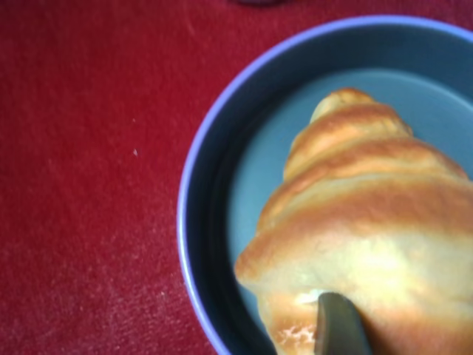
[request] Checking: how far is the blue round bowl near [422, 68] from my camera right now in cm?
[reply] 18.7
